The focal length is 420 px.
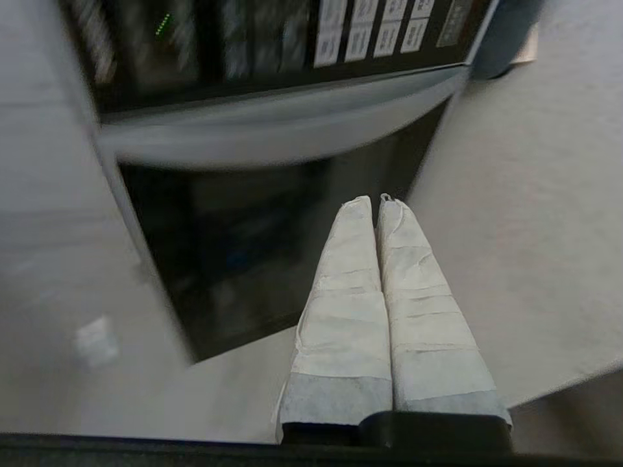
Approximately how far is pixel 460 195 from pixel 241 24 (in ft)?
0.812

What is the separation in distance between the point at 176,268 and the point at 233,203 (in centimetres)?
8.1

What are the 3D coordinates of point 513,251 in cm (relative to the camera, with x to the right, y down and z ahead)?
(16.8, 1.5, 33.7)

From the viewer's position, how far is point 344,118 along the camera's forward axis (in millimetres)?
277

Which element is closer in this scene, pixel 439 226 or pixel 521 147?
pixel 521 147

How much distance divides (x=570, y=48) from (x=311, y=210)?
0.736ft

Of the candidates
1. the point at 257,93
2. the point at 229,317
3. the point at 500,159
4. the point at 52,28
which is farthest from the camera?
the point at 229,317

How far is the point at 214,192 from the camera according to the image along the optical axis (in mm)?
310

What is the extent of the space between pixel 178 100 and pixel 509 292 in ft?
0.988

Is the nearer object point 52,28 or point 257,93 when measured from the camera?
point 52,28

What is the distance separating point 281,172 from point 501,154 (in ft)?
0.564

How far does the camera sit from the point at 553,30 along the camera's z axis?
0.255 meters

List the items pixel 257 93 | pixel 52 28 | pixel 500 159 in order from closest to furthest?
pixel 52 28 → pixel 257 93 → pixel 500 159

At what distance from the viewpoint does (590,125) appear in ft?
0.825

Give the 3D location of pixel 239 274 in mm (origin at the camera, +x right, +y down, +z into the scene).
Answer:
(-69, 40, 403)

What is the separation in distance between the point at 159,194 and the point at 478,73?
25.1 centimetres

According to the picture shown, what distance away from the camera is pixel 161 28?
0.641ft

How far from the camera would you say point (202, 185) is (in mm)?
300

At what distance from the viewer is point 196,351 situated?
0.490 meters

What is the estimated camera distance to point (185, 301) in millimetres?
399

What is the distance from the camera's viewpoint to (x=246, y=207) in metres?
0.336

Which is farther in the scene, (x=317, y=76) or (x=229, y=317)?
(x=229, y=317)

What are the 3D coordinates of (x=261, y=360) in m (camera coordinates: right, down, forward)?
(-0.067, 0.170, 0.558)
